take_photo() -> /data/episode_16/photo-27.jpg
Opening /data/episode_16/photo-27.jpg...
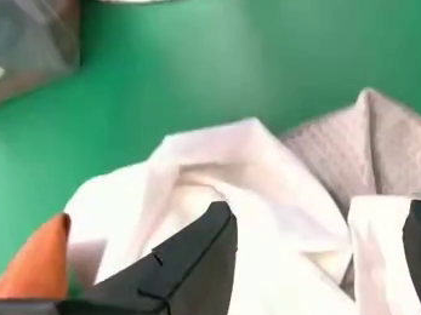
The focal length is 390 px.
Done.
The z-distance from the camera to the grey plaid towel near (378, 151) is 23 cm.
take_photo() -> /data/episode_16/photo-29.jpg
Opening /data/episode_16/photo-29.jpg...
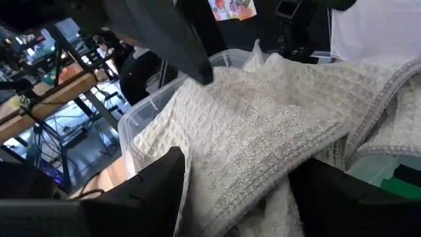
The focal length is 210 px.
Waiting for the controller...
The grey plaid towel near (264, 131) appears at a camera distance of 9 cm.
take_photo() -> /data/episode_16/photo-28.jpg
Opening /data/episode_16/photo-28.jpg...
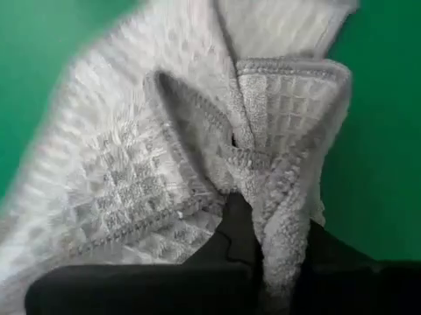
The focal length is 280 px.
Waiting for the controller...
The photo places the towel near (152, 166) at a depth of 13 cm.
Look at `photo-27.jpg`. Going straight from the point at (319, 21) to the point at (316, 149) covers 13 cm.
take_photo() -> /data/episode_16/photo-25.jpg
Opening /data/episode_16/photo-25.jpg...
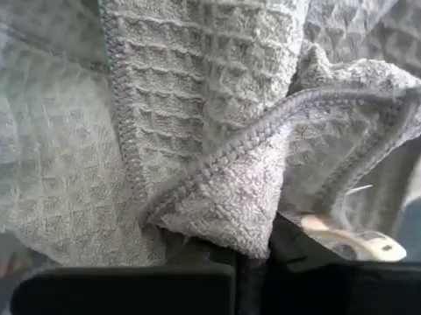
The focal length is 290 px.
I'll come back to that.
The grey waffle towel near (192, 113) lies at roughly 10 cm from the camera.
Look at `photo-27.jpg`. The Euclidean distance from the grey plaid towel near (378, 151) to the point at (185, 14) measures 24 cm.
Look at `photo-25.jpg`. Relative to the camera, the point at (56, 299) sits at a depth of 4 cm.
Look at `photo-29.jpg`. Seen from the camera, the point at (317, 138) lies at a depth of 8 cm.
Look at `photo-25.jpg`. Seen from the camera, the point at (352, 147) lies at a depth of 11 cm.
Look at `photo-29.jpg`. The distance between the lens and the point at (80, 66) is 144 cm.
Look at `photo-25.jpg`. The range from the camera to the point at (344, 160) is 11 cm.
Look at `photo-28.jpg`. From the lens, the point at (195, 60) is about 13 cm away.
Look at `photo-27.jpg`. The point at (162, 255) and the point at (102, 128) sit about 29 cm from each other.
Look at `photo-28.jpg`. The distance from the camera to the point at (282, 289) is 7 cm.
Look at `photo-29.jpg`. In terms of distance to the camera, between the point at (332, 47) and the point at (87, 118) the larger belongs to the point at (87, 118).
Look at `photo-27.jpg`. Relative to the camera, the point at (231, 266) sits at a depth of 10 cm.
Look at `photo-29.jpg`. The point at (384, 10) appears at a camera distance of 128 cm.
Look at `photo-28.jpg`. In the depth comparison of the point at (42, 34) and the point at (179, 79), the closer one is the point at (179, 79).
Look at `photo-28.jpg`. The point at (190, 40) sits 14 cm from the camera.
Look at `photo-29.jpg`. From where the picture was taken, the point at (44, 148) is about 188 cm away.
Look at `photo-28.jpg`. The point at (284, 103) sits 11 cm from the camera.
